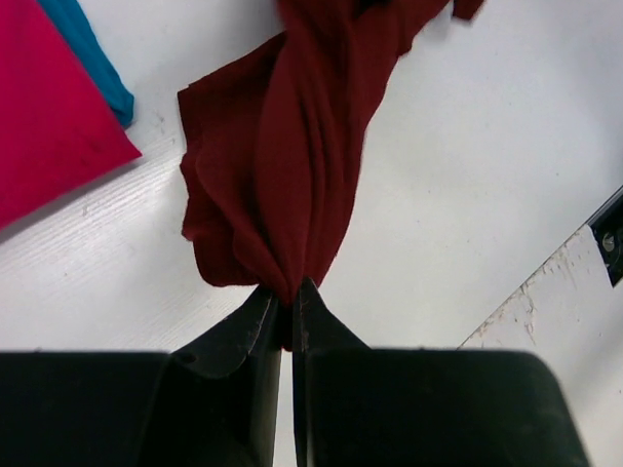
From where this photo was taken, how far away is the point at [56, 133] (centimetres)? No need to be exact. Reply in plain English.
The point at [56, 133] lies at roughly 28 cm from the camera.
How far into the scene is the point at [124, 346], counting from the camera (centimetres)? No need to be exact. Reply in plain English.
The point at [124, 346] sits 36 cm from the camera.
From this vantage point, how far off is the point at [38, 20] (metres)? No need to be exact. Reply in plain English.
Measured from the camera, the point at [38, 20] is 0.27 m away.
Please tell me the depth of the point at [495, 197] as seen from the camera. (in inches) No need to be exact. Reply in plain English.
The range from the camera to the point at [495, 197] is 21 in.
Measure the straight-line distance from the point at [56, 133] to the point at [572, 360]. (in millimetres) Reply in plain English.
The estimated distance from the point at [572, 360] to the point at [56, 133] is 707 mm.
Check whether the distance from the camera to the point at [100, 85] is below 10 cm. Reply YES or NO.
NO.
